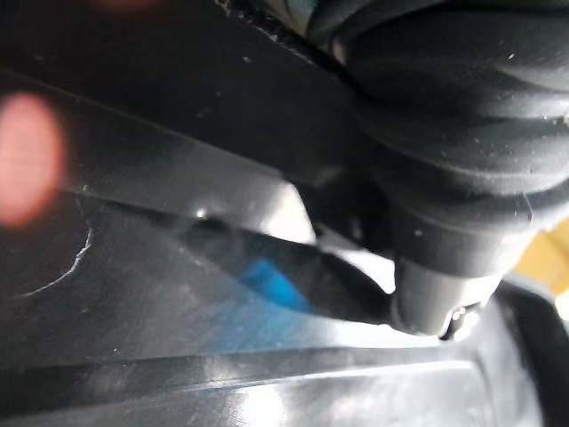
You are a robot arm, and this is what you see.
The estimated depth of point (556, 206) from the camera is 5.7 centimeters.
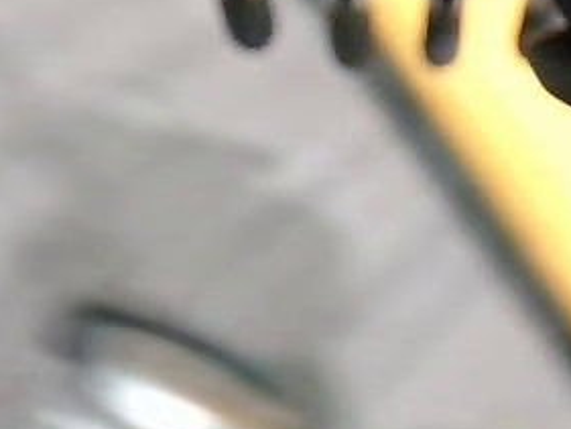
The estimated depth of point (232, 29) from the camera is 15.4 centimeters.
